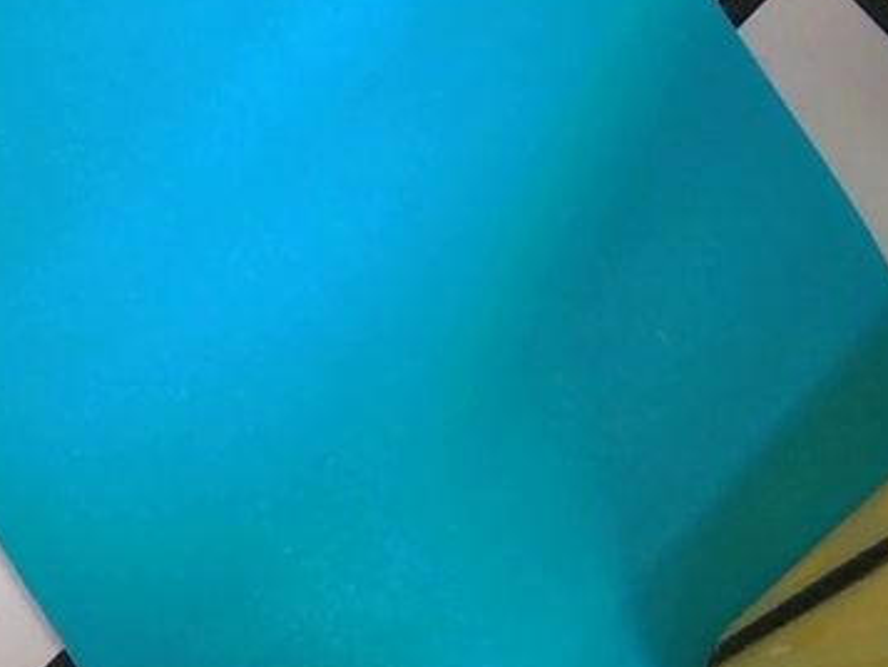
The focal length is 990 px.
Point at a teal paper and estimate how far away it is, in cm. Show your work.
Position in the image: (346, 257)
Endpoints: (62, 631), (817, 159)
Span in pixels = √((817 - 62)² + (631 - 159)²) = 890 px
Real span ≈ 9.7 cm
Depth = focal length · real span / span in pixels = 990 · 9.7 / 890 = 10.8 cm
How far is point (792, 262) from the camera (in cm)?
11.0
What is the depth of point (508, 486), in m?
0.10
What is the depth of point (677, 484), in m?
0.10
